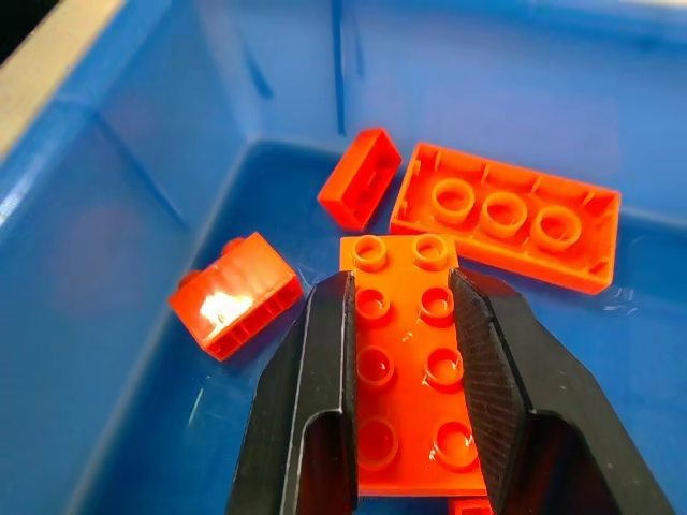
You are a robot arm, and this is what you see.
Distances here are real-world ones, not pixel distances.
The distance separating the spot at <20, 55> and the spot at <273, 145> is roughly 12.3 centimeters.
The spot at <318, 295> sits 8.7 centimeters from the camera.
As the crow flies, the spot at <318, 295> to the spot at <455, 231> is 6.0 centimeters.
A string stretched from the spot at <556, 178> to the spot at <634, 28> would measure 4.3 centimeters.
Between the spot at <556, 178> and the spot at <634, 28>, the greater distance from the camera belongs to the spot at <556, 178>.
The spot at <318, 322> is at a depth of 7.6 centimeters.
